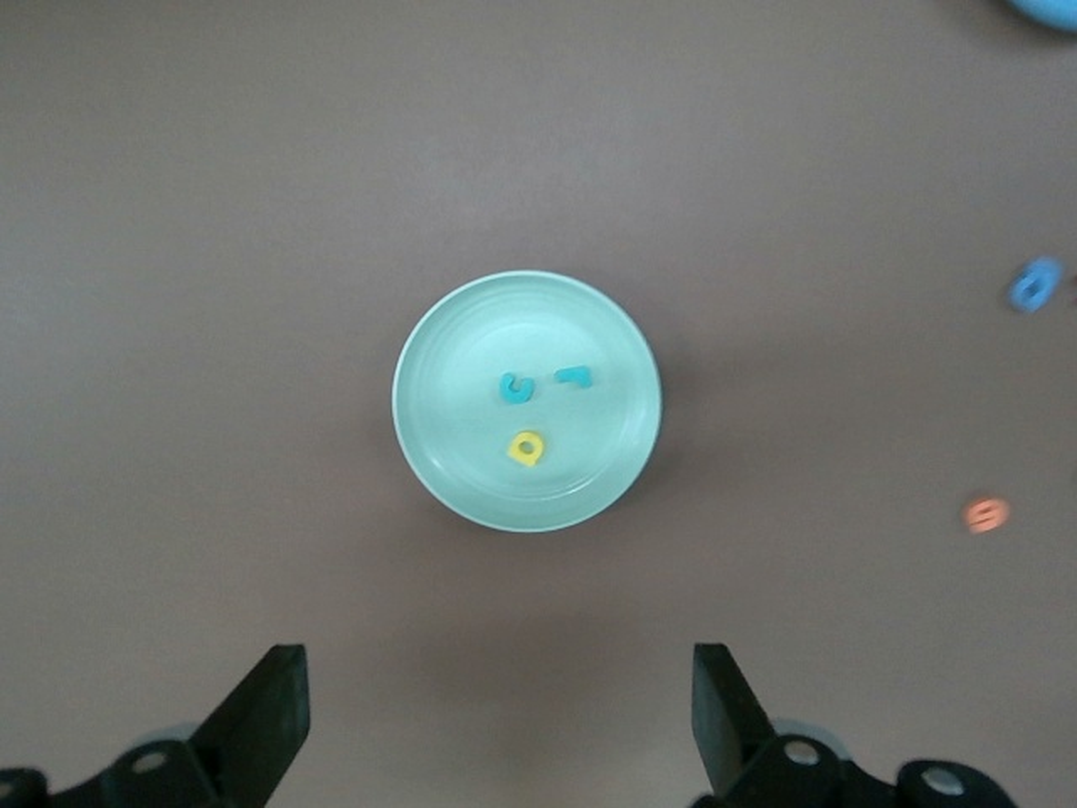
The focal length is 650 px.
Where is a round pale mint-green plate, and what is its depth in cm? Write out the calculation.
Pixel: (529, 324)
Edges: (392, 401), (660, 401)
Span in pixels = 660 - 392 = 268 px
Actual span ≈ 19.7 cm
Depth = focal length × actual span / span in pixels = 650 × 19.7 / 268 = 47.8 cm
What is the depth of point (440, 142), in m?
0.466
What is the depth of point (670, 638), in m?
0.549
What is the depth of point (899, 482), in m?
0.518
